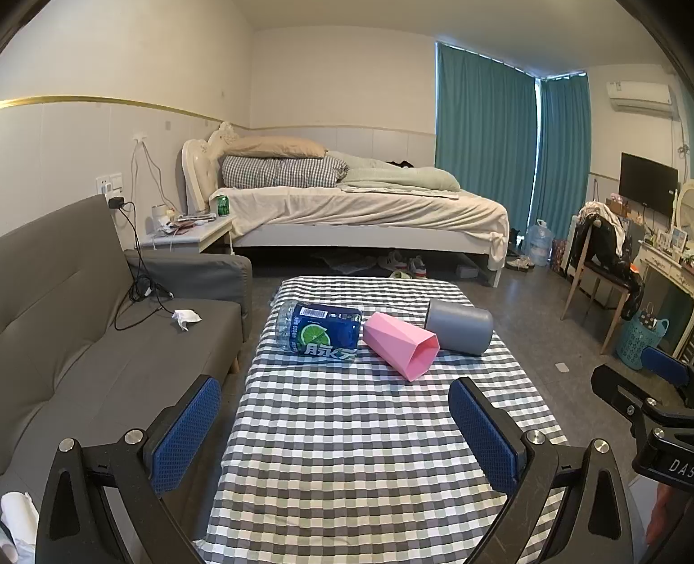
ok so the spot at pixel [520, 111] and the spot at pixel [301, 155], which one is further away from the camera in this shot
the spot at pixel [520, 111]

hey which is further back, the spot at pixel [191, 197] or the spot at pixel [218, 496]
the spot at pixel [191, 197]

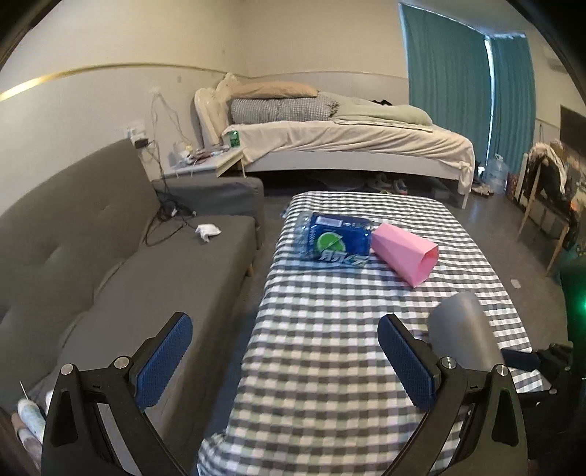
ok so the spot at pixel [453, 238] and the spot at pixel [355, 68], which one is further away from the camera in this shot
the spot at pixel [355, 68]

hey which is further back, the spot at pixel [286, 90] or the spot at pixel [295, 406]
the spot at pixel [286, 90]

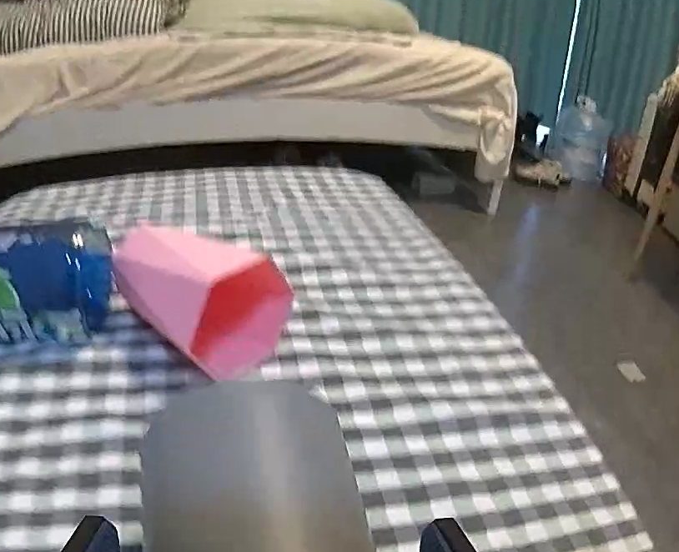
ok so the spot at pixel [596, 429] and the spot at pixel [162, 42], which one is further away from the camera in this shot
the spot at pixel [162, 42]

hey which is further back, the spot at pixel [649, 77] or the spot at pixel [386, 191]
the spot at pixel [649, 77]

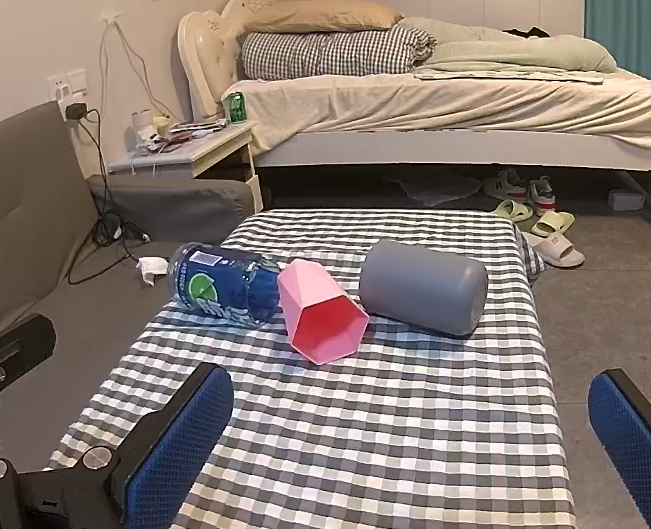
ok so the spot at pixel [627, 276] and the spot at pixel [424, 55], which one is further away from the camera in this shot
the spot at pixel [424, 55]

hey which is further back, the spot at pixel [301, 361] or the spot at pixel [312, 32]
the spot at pixel [312, 32]

